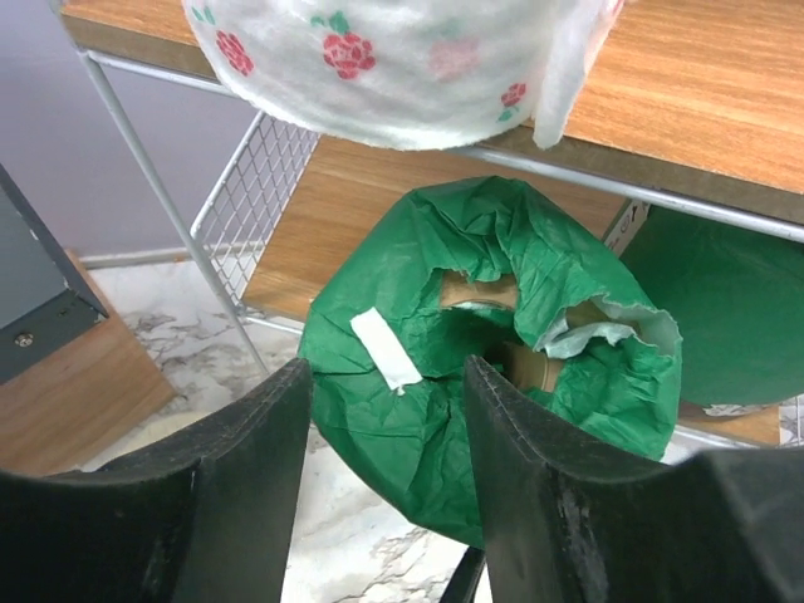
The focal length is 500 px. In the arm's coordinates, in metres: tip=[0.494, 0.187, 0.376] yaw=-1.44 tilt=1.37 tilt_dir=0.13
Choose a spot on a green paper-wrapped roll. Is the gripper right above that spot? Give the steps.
Green paper-wrapped roll: at (730, 283)
Where the gripper would land: (385, 369)
Error right in the image ≈ 0.118 m
Error up in the image ≈ 0.032 m
Image right, in the arm's axes = (cos(yaw), sin(yaw)) = (cos(-1.44), sin(-1.44)) = (0.130, -0.991)
Image up, in the arm's axes = (-sin(yaw), cos(yaw)) = (0.991, 0.130)
Move = error right × image right + error up × image up = 0.118 × (0.130, -0.991) + 0.032 × (0.991, 0.130) = (0.047, -0.113) m
Goal = tip + move = (0.494, 0.187) + (0.047, -0.113) = (0.541, 0.074) m
Distance to move = √(0.047² + (-0.113)²) = 0.122 m
Lined up (within 0.02 m)? 0.122 ≥ 0.02, so no
